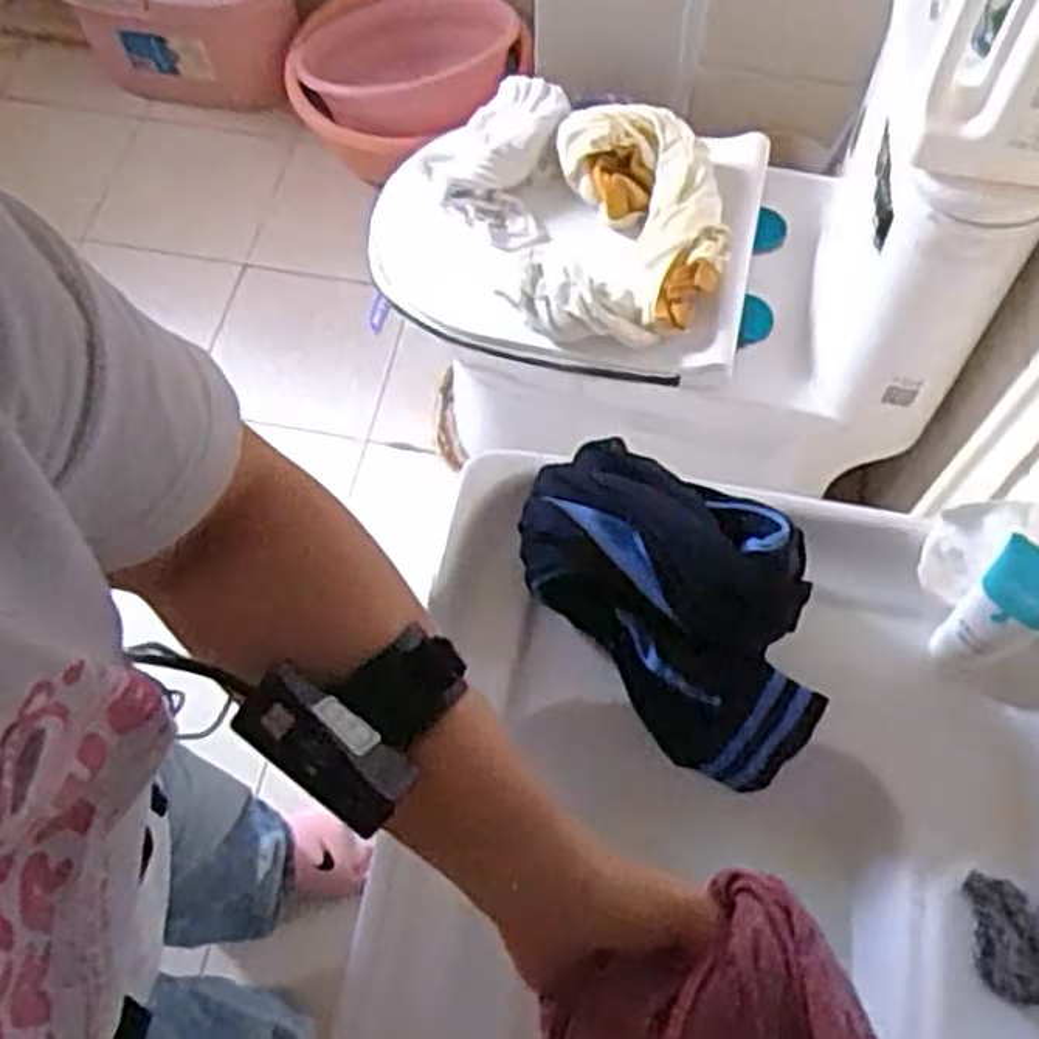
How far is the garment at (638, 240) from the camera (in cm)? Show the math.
Edge pixels: (433, 188), (718, 188)
True size ≈ 33.9 cm
Size in pixels = 718 - 433 = 285 px
Focal length ≈ 1060 px
Distance = focal length × true size / size in pixels = 1060 × 33.9 / 285 = 126.1 cm
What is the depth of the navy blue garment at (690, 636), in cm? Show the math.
Edge pixels: (544, 466), (789, 762)
True size ≈ 25.8 cm
Size in pixels = √((789 - 544)² + (762 - 466)²) = 384 px
Distance = focal length × true size / size in pixels = 1060 × 25.8 / 384 = 71.2 cm
